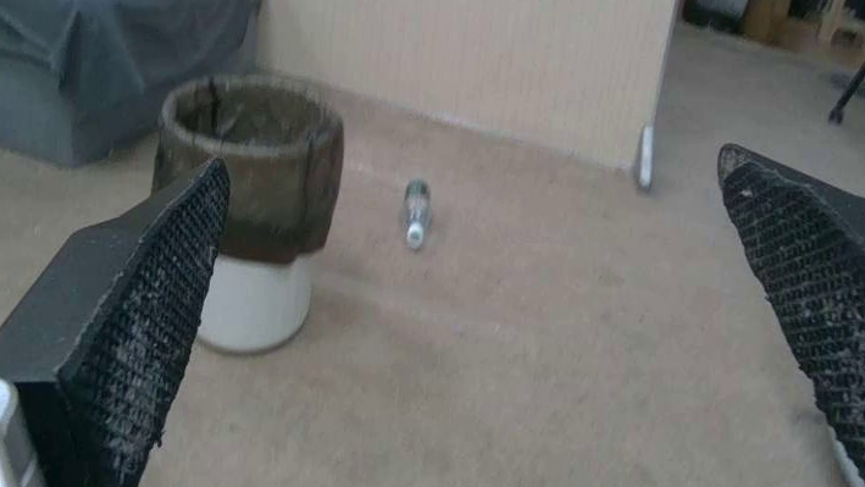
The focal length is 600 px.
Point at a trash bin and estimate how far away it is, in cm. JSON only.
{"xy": [270, 126], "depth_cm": 97.8}
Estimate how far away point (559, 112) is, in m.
1.73
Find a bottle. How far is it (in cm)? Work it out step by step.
Pixel: (416, 205)
Endpoints: (416, 180), (416, 248)
Size in the image = 248 - 180 = 68 px
True size ~ 13.4 cm
Distance from the camera = focal length * true size / size in the image = 600 * 13.4 / 68 = 118.2 cm
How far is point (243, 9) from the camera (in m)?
1.69
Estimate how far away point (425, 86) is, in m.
1.80
